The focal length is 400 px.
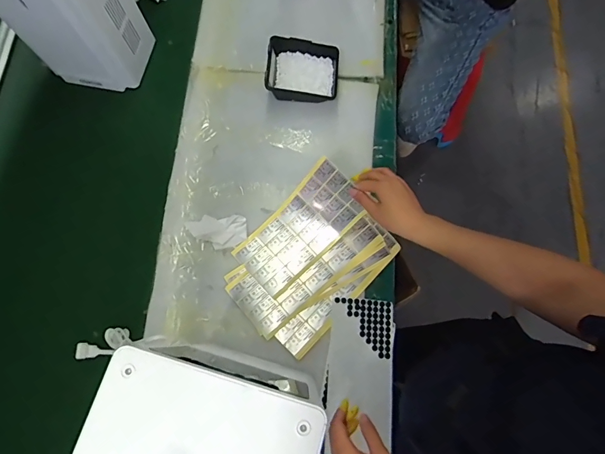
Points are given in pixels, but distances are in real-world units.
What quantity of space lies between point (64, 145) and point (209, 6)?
43.4 centimetres

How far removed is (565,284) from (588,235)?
1.270 m

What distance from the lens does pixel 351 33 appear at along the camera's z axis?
0.833 m

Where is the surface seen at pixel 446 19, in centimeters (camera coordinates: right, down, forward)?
(35.6, -51.3, 98.4)

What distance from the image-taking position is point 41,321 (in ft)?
2.658

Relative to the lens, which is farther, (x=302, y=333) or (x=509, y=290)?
(x=302, y=333)

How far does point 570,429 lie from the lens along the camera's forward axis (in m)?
0.270

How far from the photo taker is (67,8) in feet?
2.070

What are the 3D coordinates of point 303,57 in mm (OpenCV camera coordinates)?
(3, -343, 803)

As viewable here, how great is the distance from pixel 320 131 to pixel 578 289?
53.3 cm

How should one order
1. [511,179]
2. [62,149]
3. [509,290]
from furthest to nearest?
[511,179], [62,149], [509,290]

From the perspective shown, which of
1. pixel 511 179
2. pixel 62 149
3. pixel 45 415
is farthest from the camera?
pixel 511 179

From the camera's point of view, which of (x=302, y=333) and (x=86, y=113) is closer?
(x=302, y=333)

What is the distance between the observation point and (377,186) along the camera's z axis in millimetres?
618

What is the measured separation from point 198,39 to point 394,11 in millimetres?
438

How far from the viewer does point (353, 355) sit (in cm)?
67.7

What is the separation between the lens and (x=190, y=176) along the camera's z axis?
2.483 ft

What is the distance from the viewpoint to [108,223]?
92.1cm

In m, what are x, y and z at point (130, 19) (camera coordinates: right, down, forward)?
(-0.334, -0.404, 0.773)

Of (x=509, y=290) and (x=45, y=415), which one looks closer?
(x=509, y=290)

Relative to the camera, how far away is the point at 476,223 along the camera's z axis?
5.250 ft

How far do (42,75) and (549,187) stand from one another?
1701 mm

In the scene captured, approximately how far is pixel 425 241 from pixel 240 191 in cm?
36.4
